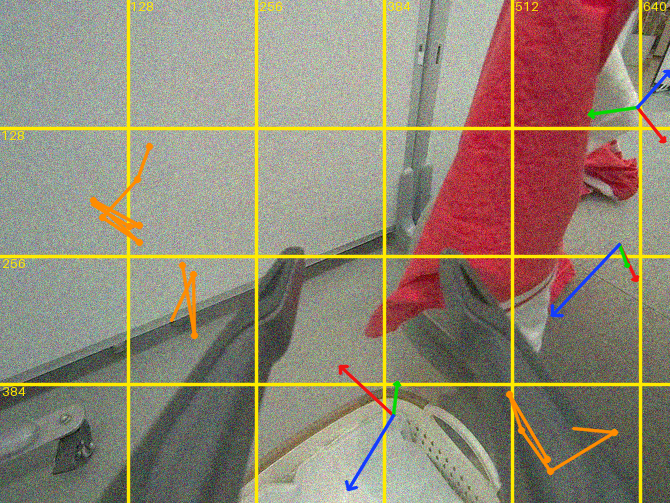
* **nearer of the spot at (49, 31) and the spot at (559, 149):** The spot at (559, 149).
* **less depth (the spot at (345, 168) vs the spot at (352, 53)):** The spot at (352, 53).
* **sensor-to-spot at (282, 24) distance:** 20.1 inches.
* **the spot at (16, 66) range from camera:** 15.1 inches.
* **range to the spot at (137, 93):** 18.2 inches.
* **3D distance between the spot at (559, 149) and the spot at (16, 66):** 21.8 inches.
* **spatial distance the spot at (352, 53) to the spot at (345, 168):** 8.6 inches.
